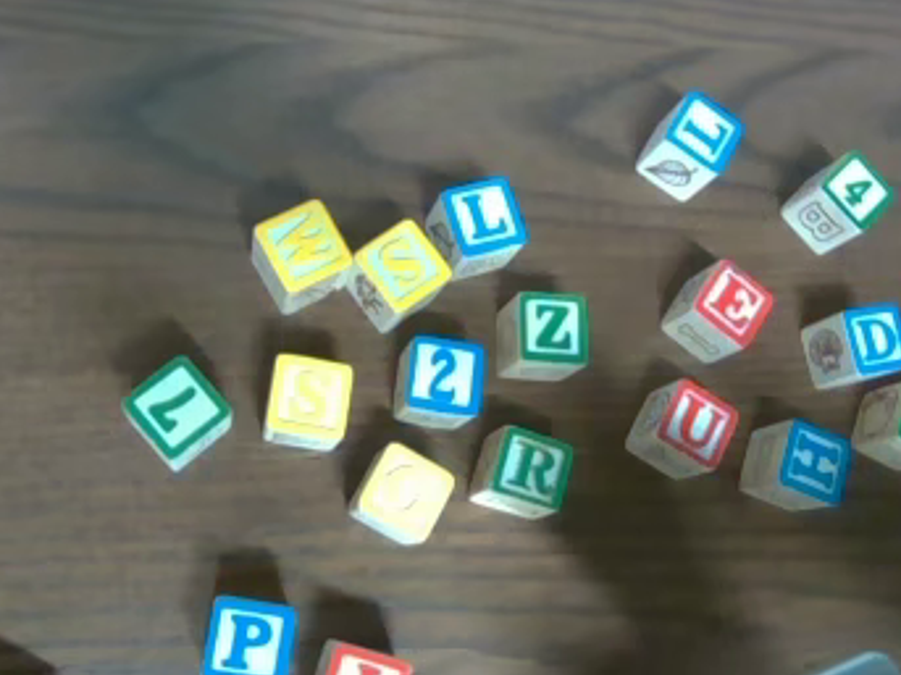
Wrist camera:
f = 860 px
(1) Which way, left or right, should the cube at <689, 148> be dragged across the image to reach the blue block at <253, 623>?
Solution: left
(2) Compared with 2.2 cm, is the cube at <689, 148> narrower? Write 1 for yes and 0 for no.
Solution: 0
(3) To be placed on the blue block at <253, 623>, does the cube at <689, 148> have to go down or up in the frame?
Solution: down
